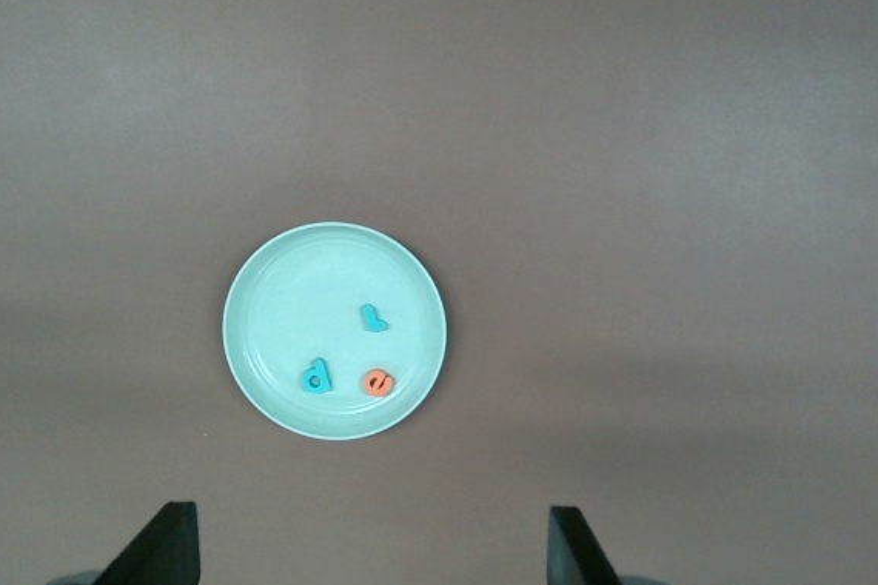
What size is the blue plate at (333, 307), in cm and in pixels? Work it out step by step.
Real size ≈ 19.8 cm
Edge pixels: (224, 331), (445, 331)
Size in the image = 445 - 224 = 221 px
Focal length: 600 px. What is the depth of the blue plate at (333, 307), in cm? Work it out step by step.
Distance from the camera = focal length · real size / size in the image = 600 · 19.8 / 221 = 53.8 cm
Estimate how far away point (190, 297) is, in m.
0.550
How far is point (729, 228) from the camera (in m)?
0.534
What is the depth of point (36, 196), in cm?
53.5
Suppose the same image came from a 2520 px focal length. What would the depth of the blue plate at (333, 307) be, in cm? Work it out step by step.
Distance from the camera = focal length · real size / size in the image = 2520 · 19.8 / 221 = 225.8 cm
